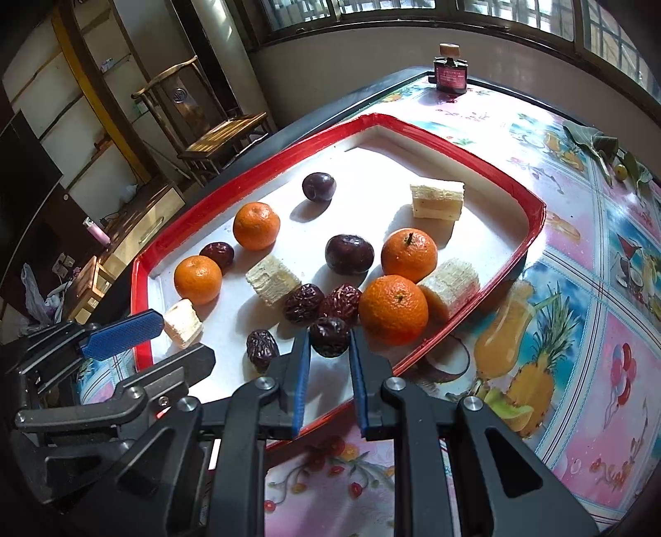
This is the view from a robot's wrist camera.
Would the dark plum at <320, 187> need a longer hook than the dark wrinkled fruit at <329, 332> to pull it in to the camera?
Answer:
yes
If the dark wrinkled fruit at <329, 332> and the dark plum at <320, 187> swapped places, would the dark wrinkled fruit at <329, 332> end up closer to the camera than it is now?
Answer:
no
